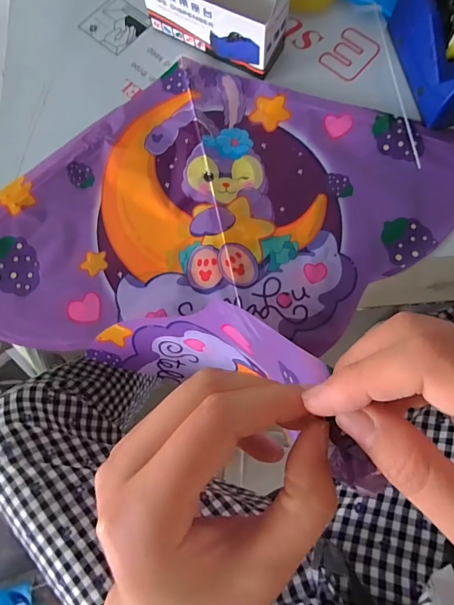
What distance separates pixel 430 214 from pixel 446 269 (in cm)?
8.3

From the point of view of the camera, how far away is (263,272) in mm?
527

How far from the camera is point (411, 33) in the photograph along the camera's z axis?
1.739 ft

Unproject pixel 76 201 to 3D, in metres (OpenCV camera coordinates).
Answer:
(-0.219, -0.150, 0.559)

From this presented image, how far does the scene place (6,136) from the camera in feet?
1.918

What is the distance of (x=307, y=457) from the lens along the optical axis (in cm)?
14.4

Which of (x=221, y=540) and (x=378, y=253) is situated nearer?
(x=221, y=540)

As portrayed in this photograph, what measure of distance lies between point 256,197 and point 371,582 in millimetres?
458

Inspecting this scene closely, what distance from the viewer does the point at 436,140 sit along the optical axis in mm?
544

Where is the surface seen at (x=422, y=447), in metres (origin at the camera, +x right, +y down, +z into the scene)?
(0.066, 0.048, 0.132)

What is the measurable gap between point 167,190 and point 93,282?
0.545ft

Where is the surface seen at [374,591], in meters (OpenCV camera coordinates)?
(0.141, 0.272, 0.390)

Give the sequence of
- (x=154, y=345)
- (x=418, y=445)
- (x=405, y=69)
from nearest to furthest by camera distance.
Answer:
(x=418, y=445) < (x=154, y=345) < (x=405, y=69)

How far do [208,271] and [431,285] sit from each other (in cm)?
30.5

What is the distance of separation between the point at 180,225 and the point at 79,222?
0.481 feet

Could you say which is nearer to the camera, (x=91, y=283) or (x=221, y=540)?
(x=221, y=540)

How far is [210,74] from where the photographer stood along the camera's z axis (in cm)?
58.0

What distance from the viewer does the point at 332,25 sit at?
59.8 cm

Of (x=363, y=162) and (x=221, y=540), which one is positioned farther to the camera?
(x=363, y=162)

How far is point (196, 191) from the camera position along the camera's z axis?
54.4 centimetres

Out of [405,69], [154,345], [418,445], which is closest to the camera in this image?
[418,445]

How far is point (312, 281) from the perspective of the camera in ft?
1.712

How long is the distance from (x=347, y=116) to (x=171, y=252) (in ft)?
1.104
